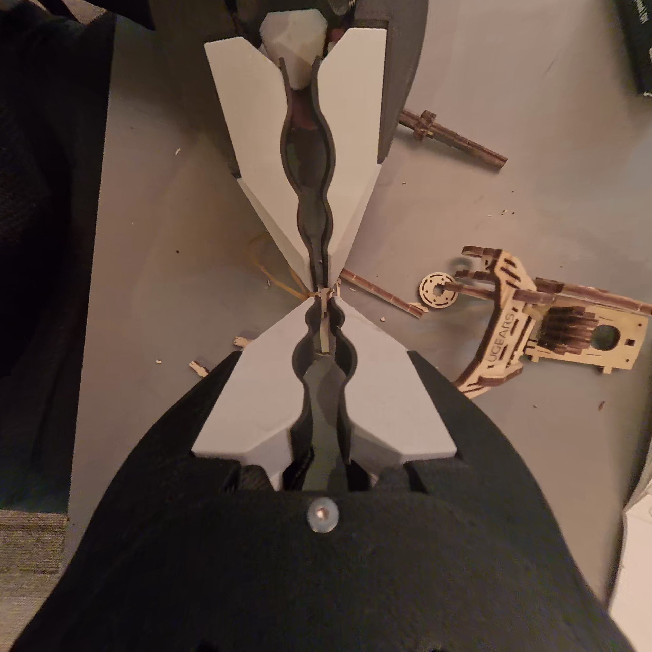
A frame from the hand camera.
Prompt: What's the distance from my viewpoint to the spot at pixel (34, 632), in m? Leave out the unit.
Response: 0.040

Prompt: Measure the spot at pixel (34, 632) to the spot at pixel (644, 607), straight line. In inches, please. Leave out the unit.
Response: 8.4

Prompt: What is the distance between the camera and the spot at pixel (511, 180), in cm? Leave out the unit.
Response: 16.1

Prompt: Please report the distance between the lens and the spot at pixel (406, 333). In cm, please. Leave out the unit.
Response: 15.5

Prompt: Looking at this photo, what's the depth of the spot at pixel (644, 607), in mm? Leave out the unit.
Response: 120

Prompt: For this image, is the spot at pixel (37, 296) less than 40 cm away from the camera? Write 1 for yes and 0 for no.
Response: 1

